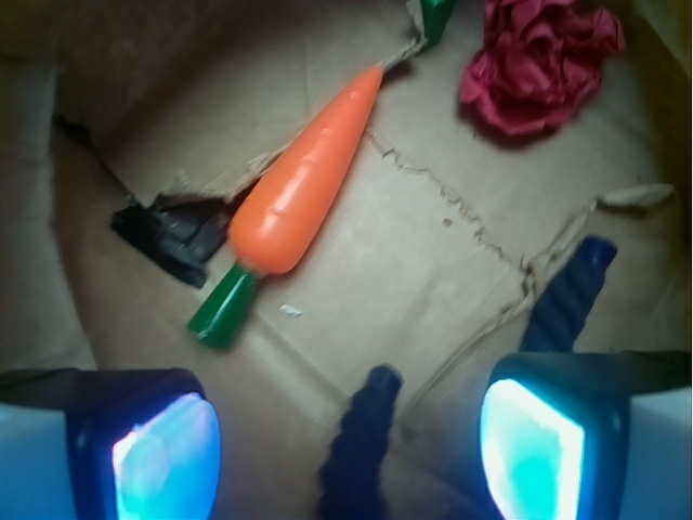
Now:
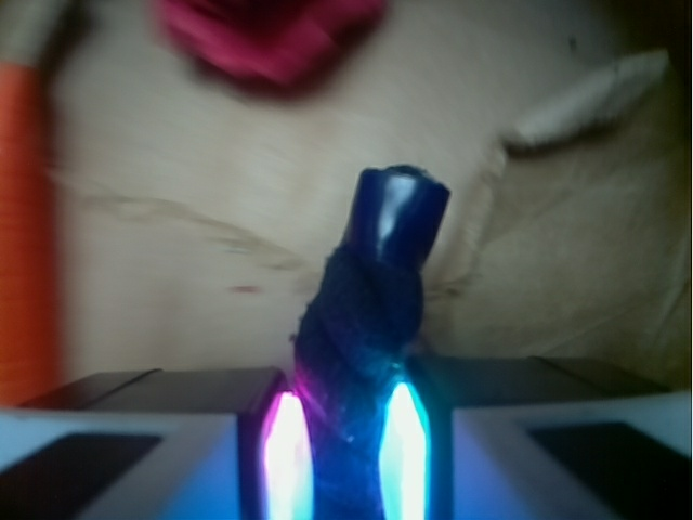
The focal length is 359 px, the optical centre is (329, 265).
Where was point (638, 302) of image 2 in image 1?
[638, 300]
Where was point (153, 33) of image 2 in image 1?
[443, 88]
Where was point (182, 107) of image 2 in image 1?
[447, 128]
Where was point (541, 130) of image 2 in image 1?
[613, 202]
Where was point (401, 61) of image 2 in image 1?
[557, 148]
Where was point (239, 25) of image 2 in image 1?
[502, 106]
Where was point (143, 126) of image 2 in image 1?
[424, 128]
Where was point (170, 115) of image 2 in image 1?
[439, 129]
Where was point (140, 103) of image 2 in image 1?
[426, 117]
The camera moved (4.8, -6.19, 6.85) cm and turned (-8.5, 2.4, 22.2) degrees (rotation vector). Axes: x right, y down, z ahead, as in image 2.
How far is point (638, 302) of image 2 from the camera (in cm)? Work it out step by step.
In image 1: (638, 300)
Lens distortion: too large to triangulate
Depth ≈ 7.2 cm
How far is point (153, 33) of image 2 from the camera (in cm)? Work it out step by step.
In image 1: (443, 88)
Lens distortion: too large to triangulate
Depth ≈ 7.8 cm
